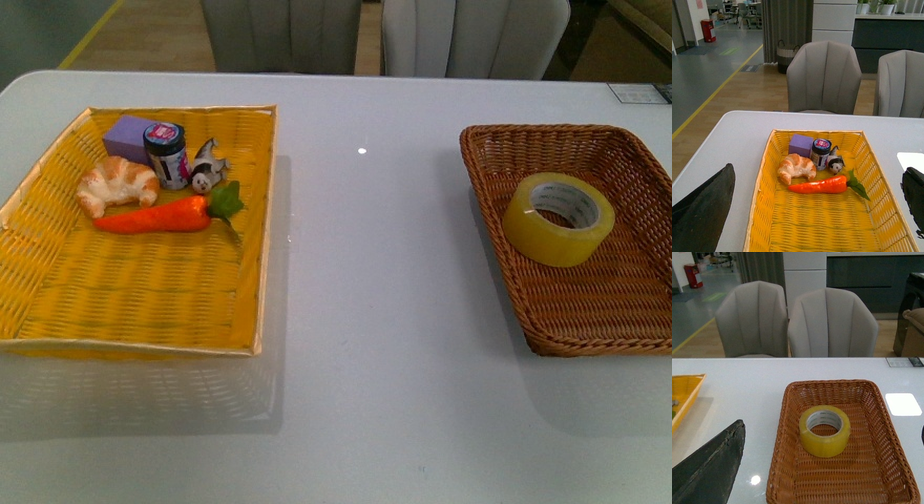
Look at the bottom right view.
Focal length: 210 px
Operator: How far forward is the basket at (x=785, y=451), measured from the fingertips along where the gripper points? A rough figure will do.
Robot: About 0.22 m along the axis.
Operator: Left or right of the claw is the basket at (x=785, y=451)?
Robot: Looks like left.
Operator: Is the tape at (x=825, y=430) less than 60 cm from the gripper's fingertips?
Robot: Yes
